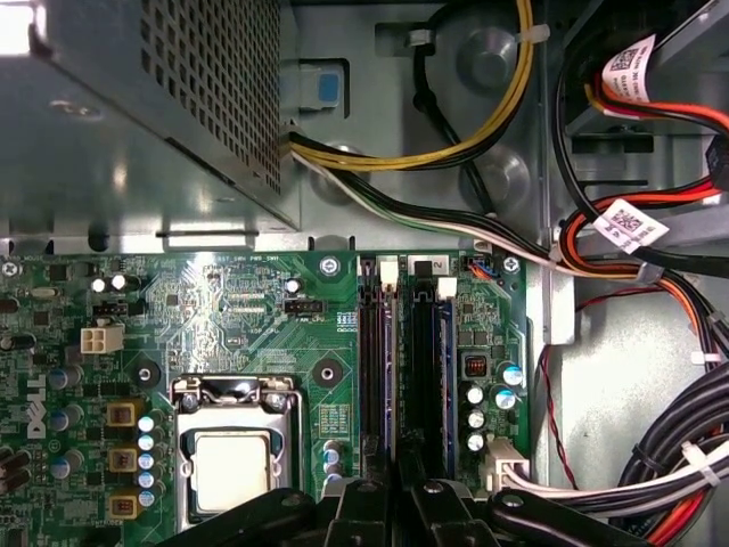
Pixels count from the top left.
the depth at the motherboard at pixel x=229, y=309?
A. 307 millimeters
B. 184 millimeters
B. 184 millimeters
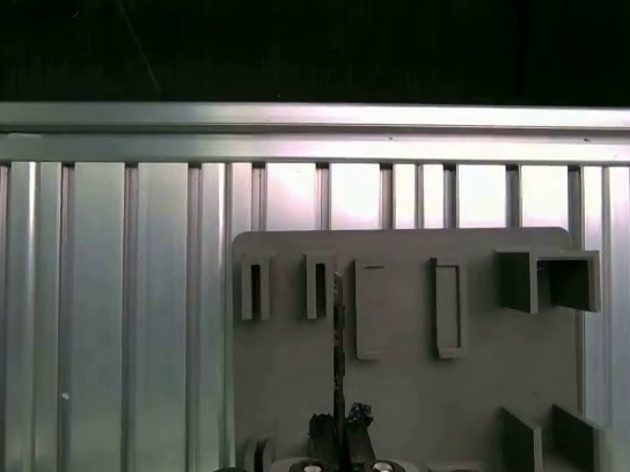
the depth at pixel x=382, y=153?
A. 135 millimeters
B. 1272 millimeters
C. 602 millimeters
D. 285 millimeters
D. 285 millimeters
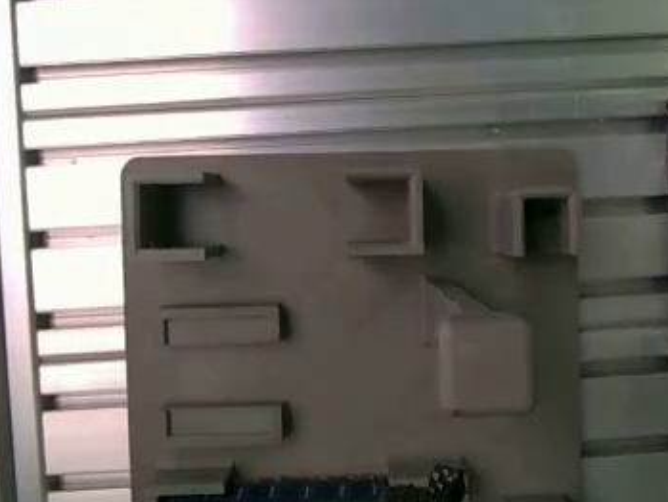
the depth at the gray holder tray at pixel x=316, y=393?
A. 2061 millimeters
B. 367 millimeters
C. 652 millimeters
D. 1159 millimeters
B. 367 millimeters
